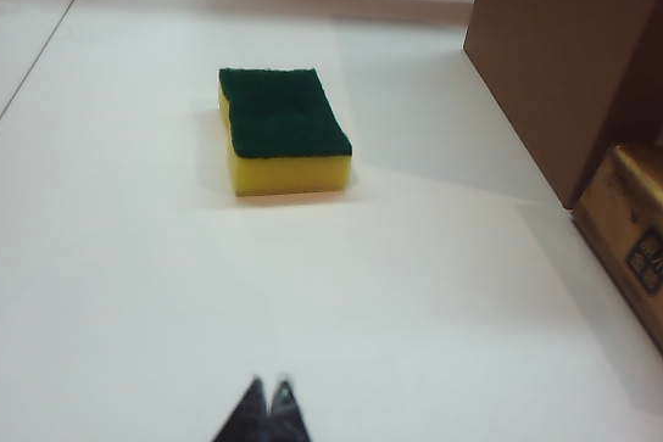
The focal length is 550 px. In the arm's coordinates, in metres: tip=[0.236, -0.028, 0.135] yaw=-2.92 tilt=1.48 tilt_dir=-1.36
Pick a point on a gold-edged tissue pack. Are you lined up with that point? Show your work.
Gold-edged tissue pack: pixel (653, 253)
Spot straight below the gripper: below the picture
Error right in the picture ≈ 0.174 m
Error up in the picture ≈ 0.148 m
Picture right, in the arm's axes = (cos(yaw), sin(yaw)) = (cos(-2.92), sin(-2.92)) = (-0.976, -0.220)
Picture up, in the arm's axes = (-sin(yaw), cos(yaw)) = (0.220, -0.976)
Move = error right * picture right + error up * picture up = 0.174 * (-0.976, -0.220) + 0.148 * (0.220, -0.976) = (-0.137, -0.183) m
Target = tip + move = (0.236, -0.028) + (-0.137, -0.183) = (0.099, -0.211) m
Distance to move = sqrt((-0.137)^2 + (-0.183)^2) = 0.229 m
Lined up (within 0.02 m)? 0.229 >= 0.02, so no
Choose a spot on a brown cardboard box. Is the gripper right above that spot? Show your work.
Brown cardboard box: pixel (588, 22)
Spot straight below the gripper: below the picture
Error right in the picture ≈ 0.163 m
Error up in the picture ≈ 0.267 m
Picture right, in the arm's axes = (cos(yaw), sin(yaw)) = (cos(-2.92), sin(-2.92)) = (-0.976, -0.220)
Picture up, in the arm's axes = (-sin(yaw), cos(yaw)) = (0.220, -0.976)
Move = error right * picture right + error up * picture up = 0.163 * (-0.976, -0.220) + 0.267 * (0.220, -0.976) = (-0.100, -0.296) m
Target = tip + move = (0.236, -0.028) + (-0.100, -0.296) = (0.136, -0.324) m
Distance to move = sqrt((-0.100)^2 + (-0.296)^2) = 0.312 m
Lined up (within 0.02 m)? 0.312 >= 0.02, so no
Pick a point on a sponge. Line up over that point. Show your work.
Sponge: pixel (285, 130)
Spot straight below the gripper: below the picture
Error right in the picture ≈ -0.011 m
Error up in the picture ≈ 0.235 m
Picture right, in the arm's axes = (cos(yaw), sin(yaw)) = (cos(-2.92), sin(-2.92)) = (-0.976, -0.220)
Picture up, in the arm's axes = (-sin(yaw), cos(yaw)) = (0.220, -0.976)
Move = error right * picture right + error up * picture up = -0.011 * (-0.976, -0.220) + 0.235 * (0.220, -0.976) = (0.062, -0.227) m
Target = tip + move = (0.236, -0.028) + (0.062, -0.227) = (0.298, -0.255) m
Distance to move = sqrt(0.062^2 + (-0.227)^2) = 0.235 m
Lined up to begin with (within 0.02 m)? 0.235 >= 0.02, so no
